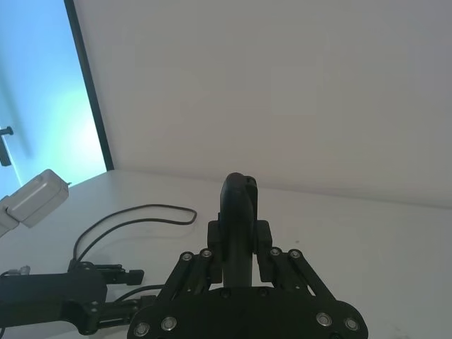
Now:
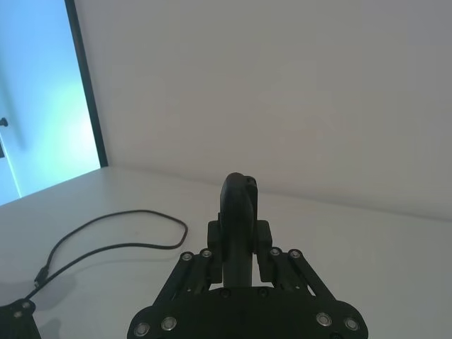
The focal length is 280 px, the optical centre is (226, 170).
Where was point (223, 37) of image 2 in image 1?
[221, 36]
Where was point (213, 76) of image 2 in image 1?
[213, 74]
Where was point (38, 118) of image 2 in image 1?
[42, 122]
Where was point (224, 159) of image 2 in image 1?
[227, 153]
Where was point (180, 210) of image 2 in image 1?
[188, 204]
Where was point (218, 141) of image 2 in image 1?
[220, 137]
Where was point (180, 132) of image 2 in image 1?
[183, 129]
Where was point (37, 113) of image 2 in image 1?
[41, 118]
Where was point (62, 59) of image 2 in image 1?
[64, 64]
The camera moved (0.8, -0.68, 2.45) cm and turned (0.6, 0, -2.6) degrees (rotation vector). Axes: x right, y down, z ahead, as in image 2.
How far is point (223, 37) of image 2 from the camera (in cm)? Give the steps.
Match in image 1: (221, 36)
Lens distortion: small
Corrected for the turn = (221, 36) rotated by (-0.6, 0, 2.6) degrees = (227, 39)
Parallax in x = 227 - 223 = 4 px, too small to triangulate
Estimated depth ≈ 55.5 cm
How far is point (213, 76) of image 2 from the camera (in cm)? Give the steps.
Match in image 1: (213, 74)
Lens distortion: small
Corrected for the turn = (213, 74) rotated by (-0.6, 0, 2.6) degrees = (217, 77)
Parallax in x = 217 - 213 = 4 px, too small to triangulate
Estimated depth ≈ 59.7 cm
